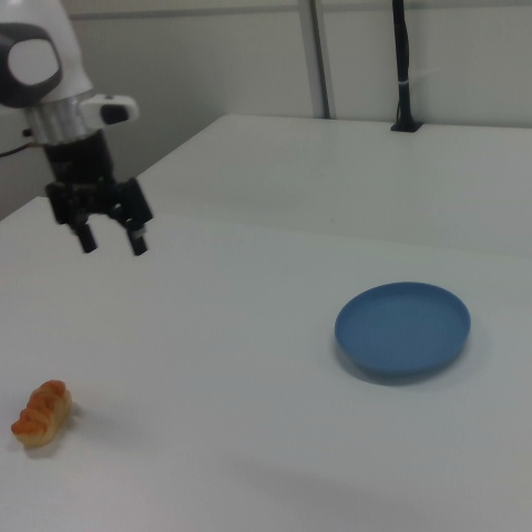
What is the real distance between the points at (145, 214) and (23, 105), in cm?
20.0
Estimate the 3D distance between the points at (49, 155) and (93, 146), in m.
0.055
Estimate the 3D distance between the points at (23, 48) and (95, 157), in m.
0.164
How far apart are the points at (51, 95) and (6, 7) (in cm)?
10.4
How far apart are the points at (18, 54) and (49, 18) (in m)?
0.086
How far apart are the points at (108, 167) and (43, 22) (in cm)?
18.4
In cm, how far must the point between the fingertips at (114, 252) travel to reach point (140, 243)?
6.0
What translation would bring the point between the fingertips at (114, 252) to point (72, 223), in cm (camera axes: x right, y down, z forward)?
-5.4, -3.9, -1.0
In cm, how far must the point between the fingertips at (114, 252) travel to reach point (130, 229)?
6.9
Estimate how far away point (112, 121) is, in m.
0.832
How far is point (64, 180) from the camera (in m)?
0.842
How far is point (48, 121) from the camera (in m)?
0.800
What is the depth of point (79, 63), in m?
0.814
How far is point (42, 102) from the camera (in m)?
0.796
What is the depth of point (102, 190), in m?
0.860
